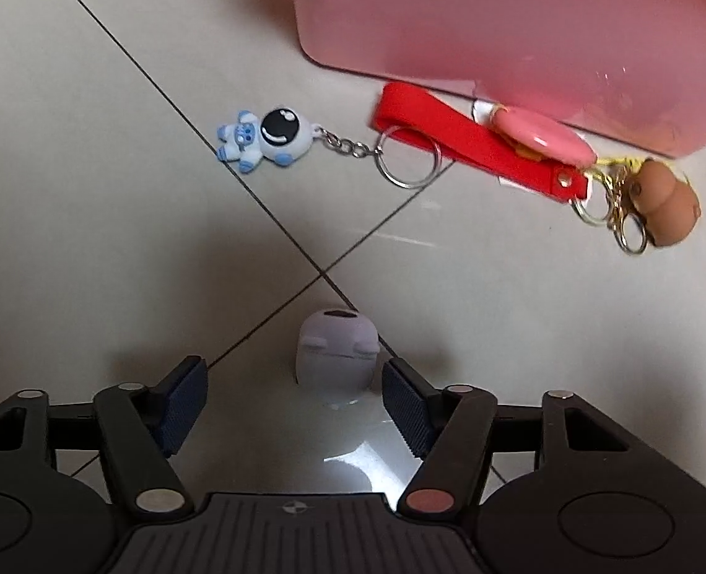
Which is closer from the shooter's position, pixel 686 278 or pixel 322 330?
pixel 322 330

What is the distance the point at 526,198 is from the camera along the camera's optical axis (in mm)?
201

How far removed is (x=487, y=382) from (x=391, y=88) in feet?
0.431

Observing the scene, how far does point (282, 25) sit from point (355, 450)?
0.204 meters

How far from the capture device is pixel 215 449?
0.170 m

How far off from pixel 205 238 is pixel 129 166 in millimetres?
53

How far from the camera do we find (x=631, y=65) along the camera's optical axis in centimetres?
14.7

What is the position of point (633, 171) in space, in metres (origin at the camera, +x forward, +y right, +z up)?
(0.196, 0.144, 0.054)

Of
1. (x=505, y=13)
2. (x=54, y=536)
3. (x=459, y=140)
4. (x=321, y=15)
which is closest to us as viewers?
(x=54, y=536)

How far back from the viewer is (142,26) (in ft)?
0.659

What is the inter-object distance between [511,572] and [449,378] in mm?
137

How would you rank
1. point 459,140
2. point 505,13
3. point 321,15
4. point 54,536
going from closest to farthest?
1. point 54,536
2. point 505,13
3. point 321,15
4. point 459,140

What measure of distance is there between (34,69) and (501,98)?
0.252 meters

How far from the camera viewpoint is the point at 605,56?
0.148 meters

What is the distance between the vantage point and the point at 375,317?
185 mm

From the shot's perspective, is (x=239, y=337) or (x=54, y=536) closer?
(x=54, y=536)

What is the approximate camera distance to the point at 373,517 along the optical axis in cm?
6.0

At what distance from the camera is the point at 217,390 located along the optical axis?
17.4cm

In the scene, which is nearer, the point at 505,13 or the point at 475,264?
the point at 505,13

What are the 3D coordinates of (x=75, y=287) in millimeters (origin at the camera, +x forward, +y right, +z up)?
(175, -120, -2)

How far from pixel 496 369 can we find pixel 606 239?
8.8 centimetres

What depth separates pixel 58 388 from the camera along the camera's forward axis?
16.7 cm

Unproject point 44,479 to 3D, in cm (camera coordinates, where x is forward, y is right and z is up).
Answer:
(5.6, -4.7, -3.2)
